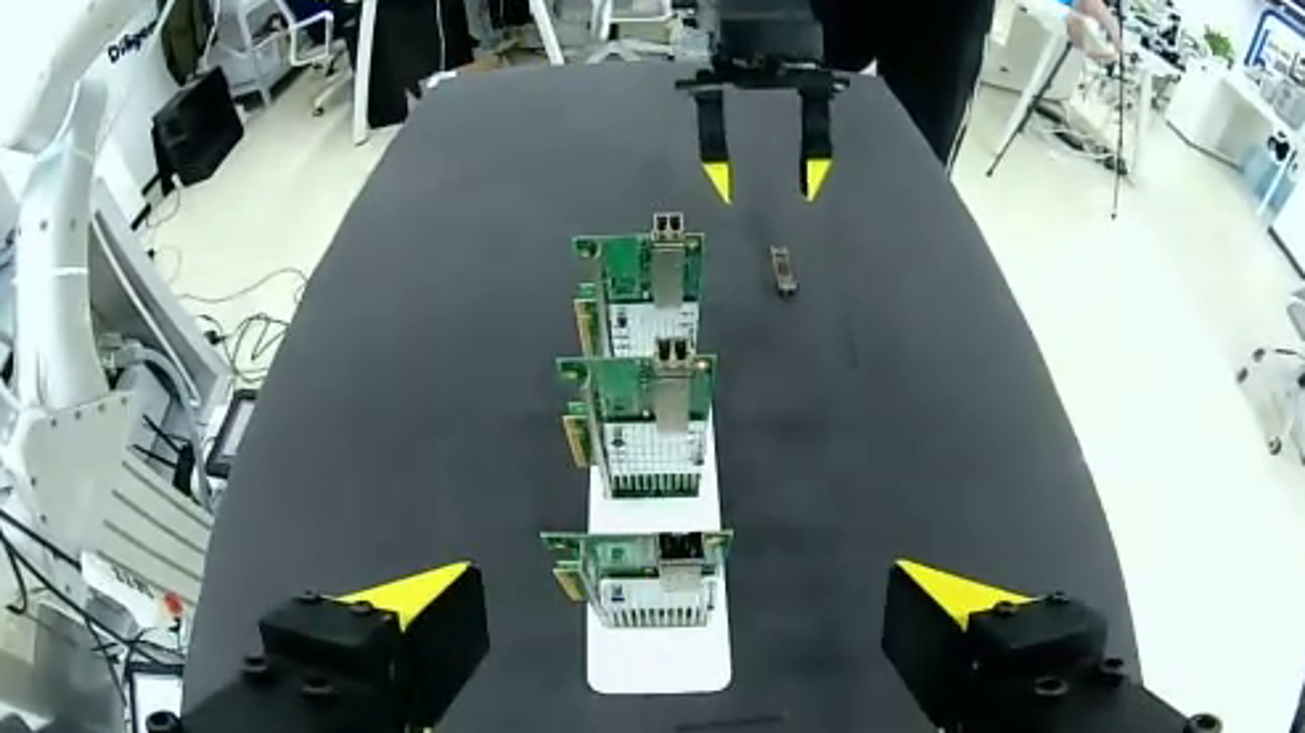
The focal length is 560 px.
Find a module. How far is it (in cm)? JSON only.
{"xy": [639, 295], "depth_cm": 29.2}
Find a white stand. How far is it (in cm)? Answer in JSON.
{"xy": [633, 660], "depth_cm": 28.1}
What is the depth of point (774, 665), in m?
0.282
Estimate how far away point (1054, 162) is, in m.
2.169
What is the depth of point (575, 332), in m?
0.418
